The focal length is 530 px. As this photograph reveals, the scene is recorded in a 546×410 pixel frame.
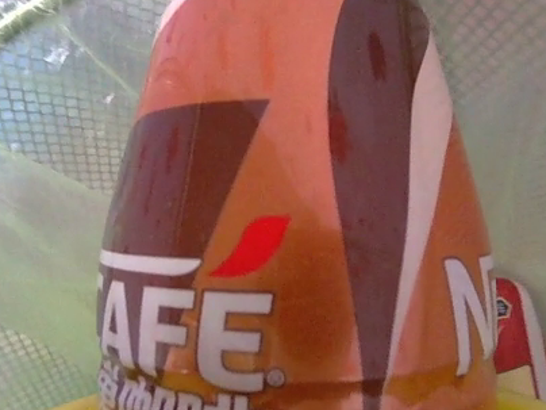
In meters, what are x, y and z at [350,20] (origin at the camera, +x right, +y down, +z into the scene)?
(0.009, -0.022, 0.062)

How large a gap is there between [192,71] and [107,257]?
0.025 metres

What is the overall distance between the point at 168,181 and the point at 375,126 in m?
0.025

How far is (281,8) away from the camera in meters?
0.062

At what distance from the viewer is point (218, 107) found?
61 mm

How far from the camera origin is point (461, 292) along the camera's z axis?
0.202ft

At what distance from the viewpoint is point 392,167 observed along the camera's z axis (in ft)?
0.197

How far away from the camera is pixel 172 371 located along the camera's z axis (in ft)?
0.187

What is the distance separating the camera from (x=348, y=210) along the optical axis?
0.187 feet

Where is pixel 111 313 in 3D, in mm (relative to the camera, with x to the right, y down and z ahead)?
(-19, 13, 63)

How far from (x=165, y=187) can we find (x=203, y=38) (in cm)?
1.9

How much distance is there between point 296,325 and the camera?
54 millimetres

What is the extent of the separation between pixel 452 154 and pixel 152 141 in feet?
0.122

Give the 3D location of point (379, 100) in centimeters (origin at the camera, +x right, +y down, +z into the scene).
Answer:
(1.2, -1.2, 6.1)

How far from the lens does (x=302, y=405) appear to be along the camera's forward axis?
53 millimetres

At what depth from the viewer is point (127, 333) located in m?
0.061

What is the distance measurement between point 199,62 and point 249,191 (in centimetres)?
1.8

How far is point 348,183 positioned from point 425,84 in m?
0.018
